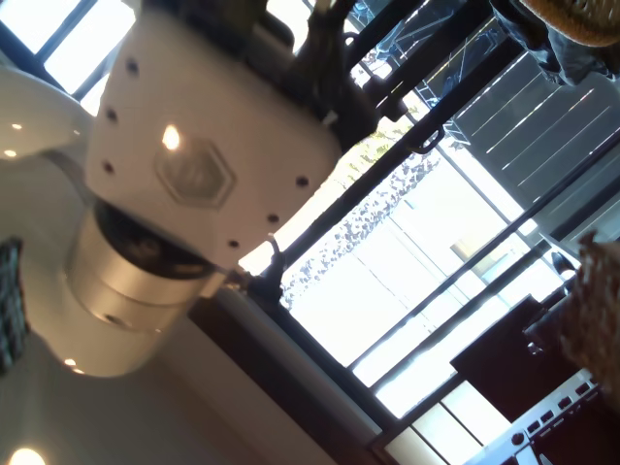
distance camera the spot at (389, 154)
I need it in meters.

2.39 m

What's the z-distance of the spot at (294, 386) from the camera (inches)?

95 in

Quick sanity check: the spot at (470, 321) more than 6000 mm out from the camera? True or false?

False

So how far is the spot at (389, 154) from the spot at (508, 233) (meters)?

0.67 m

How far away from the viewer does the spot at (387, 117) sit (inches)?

97 in

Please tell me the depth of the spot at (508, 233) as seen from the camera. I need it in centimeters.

260 cm

